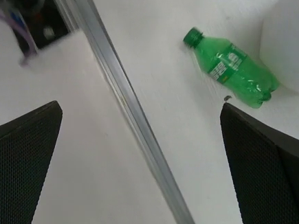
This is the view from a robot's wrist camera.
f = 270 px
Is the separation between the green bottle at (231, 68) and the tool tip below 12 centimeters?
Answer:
no
